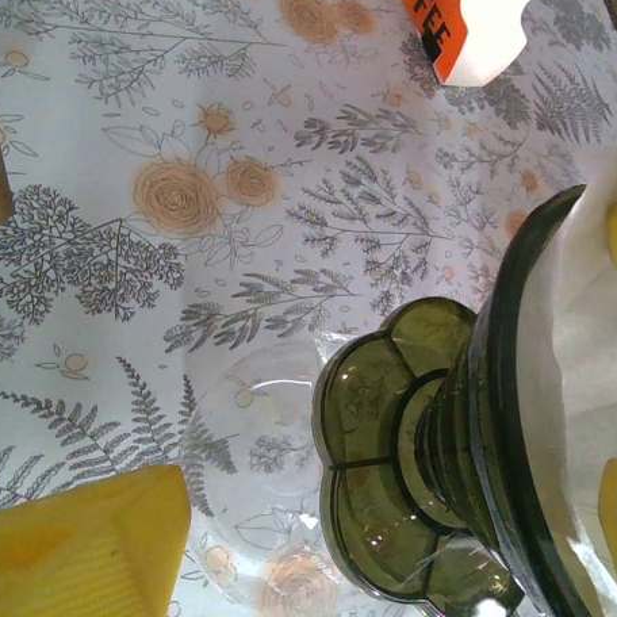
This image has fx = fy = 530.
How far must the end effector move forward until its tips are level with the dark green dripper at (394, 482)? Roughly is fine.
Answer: 0.04 meters
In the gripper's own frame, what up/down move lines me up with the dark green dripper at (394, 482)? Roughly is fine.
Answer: 0.04 meters down
